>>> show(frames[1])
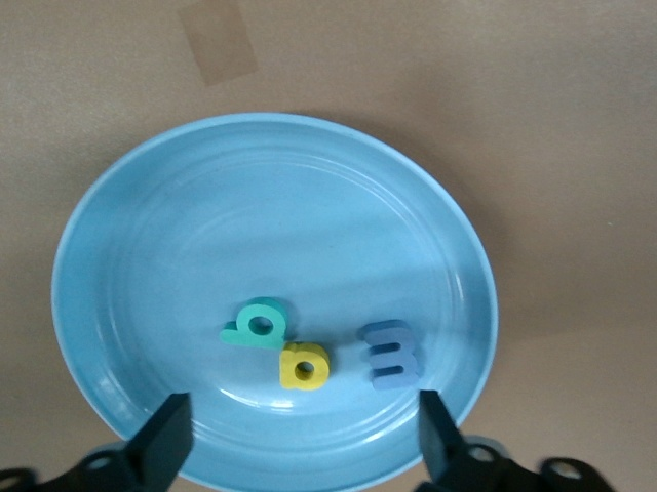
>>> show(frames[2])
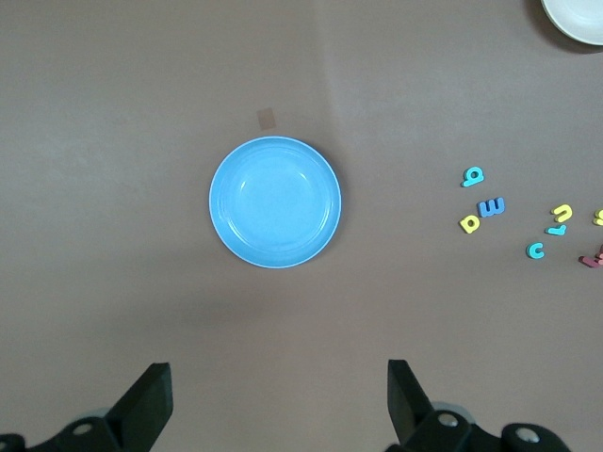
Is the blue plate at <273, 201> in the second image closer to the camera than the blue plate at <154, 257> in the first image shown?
no
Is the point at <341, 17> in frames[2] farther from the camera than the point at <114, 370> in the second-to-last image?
yes
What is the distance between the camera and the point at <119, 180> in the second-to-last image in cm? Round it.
16 cm
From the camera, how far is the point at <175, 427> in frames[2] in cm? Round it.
64 cm
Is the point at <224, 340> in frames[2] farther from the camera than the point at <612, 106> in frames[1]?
yes
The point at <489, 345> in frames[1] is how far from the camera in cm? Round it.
18 cm
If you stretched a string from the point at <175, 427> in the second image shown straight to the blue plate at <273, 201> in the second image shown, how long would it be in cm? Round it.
44 cm
